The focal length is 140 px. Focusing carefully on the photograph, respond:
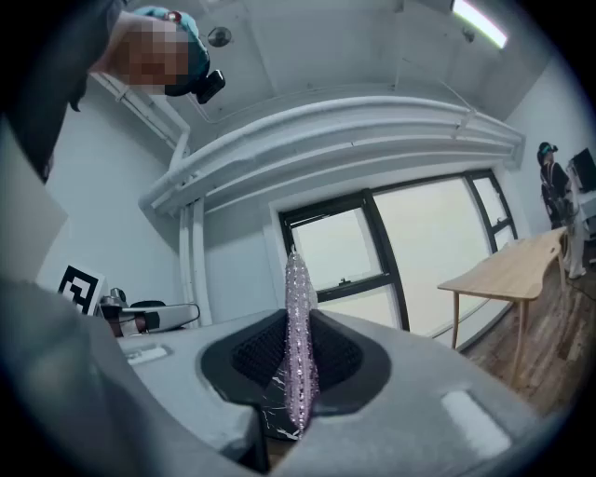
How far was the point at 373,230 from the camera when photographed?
1.28 metres

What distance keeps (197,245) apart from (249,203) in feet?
1.92

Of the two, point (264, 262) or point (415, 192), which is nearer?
point (264, 262)

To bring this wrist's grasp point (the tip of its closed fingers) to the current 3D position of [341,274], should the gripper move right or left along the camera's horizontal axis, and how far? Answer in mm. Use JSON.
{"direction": "right", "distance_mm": 416}

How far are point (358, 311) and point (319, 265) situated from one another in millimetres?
598

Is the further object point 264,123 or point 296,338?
point 264,123

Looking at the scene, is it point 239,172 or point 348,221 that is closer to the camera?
point 239,172

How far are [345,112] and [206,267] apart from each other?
1.70m

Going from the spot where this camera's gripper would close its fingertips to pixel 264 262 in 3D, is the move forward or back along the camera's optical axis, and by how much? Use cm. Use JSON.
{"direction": "forward", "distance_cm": 100.0}

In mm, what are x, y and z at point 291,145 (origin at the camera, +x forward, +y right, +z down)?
(894, -62, -669)

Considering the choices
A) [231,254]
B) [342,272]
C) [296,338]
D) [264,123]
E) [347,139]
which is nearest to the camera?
[296,338]

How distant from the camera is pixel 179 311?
155mm

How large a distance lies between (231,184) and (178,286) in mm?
1147

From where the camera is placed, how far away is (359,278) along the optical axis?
128.1 centimetres

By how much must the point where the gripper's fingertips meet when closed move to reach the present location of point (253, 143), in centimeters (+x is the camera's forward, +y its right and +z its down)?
(69.0, -29.7, -68.9)

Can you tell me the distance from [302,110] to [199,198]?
1.13 meters

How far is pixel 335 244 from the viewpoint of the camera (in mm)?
1383

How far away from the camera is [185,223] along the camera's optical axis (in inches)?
42.51

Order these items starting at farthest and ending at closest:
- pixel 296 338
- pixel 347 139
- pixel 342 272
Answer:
pixel 342 272 > pixel 347 139 > pixel 296 338

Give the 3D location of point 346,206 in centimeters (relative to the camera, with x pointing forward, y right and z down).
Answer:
(135.3, 47.6, -33.0)

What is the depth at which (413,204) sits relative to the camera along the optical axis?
4.155ft

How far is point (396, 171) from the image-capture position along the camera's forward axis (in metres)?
1.08

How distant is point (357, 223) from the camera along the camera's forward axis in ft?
4.53

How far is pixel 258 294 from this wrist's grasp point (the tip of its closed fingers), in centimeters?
108.5

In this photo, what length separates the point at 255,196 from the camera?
1.25m

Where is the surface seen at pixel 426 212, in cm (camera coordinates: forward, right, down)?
(122.1, 139.1, -28.9)

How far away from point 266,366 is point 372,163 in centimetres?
147.0
